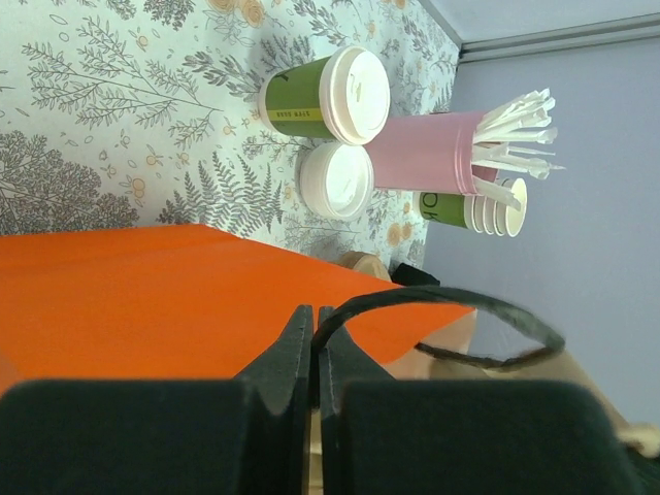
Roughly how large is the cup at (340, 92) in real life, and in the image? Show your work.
Real span ≈ 12.9 cm
Endpoints: (265, 81), (389, 100)
Span in pixels = √((389 − 265)² + (100 − 81)²) = 125 px
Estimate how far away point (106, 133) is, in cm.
35.3
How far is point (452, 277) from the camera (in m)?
0.846
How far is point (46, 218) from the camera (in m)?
0.331
